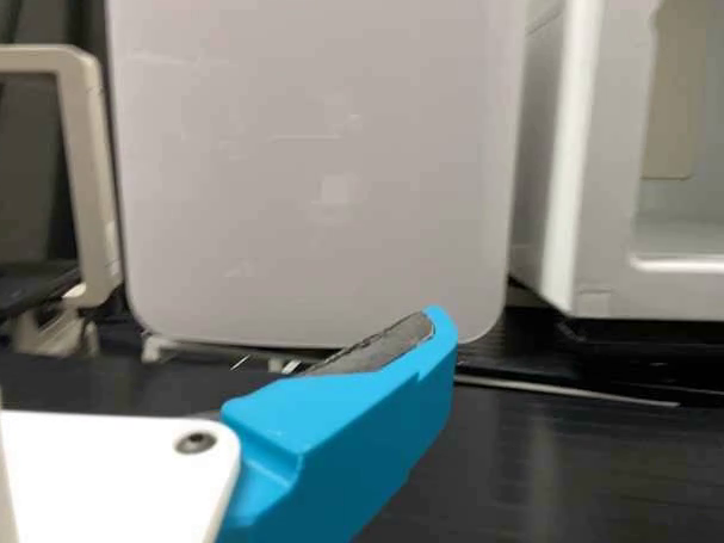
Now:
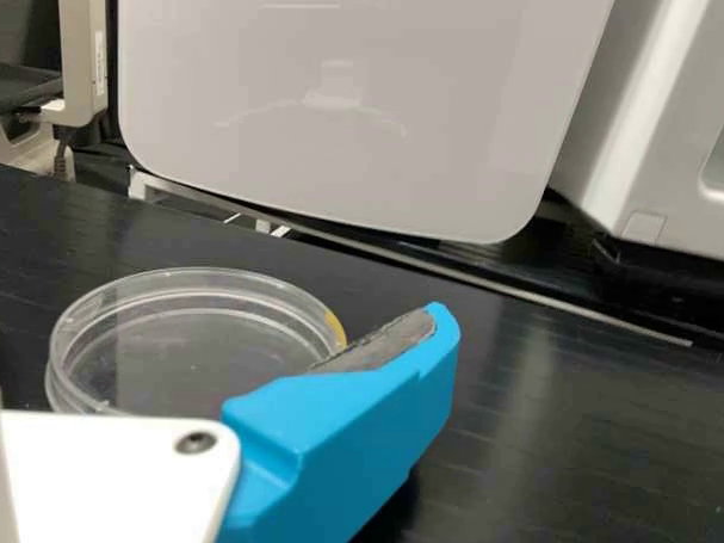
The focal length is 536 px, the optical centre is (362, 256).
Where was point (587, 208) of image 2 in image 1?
[545, 292]
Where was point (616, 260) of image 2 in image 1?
[581, 338]
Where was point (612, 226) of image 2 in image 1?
[567, 306]
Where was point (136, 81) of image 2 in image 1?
[141, 260]
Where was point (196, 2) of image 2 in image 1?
[183, 190]
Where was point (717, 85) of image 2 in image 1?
[619, 174]
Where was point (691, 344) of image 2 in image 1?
[677, 405]
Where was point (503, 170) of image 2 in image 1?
[462, 276]
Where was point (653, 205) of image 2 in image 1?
[598, 283]
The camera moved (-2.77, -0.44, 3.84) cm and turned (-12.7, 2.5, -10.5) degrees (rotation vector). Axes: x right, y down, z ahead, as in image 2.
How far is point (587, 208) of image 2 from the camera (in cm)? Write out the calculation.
In image 1: (545, 292)
Lens distortion: small
With the camera's turn undone = (545, 292) rotated by (12.7, -2.5, 10.5) degrees = (521, 204)
Shift in x = 521 - 587 = -66 px
Pixels from centre = 521 - 362 = 159 px
Depth = (focal length × move right - pixels from centre × move ahead) / shift = (536 × (-2.77) - 159 × 3.84) / (-66) = (-1484.72 - 610.56) / (-66) = -2095.28 / (-66) = 31.7 cm
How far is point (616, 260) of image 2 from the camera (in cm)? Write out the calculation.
In image 1: (581, 338)
Lens distortion: small
With the camera's turn undone = (581, 338) rotated by (12.7, -2.5, 10.5) degrees = (544, 254)
Shift in x = 544 - 616 = -72 px
Pixels from centre = 544 - 362 = 182 px
Depth = (focal length × move right - pixels from centre × move ahead) / shift = (536 × (-2.77) - 182 × 3.84) / (-72) = (-1484.72 - 698.88) / (-72) = -2183.6 / (-72) = 30.3 cm
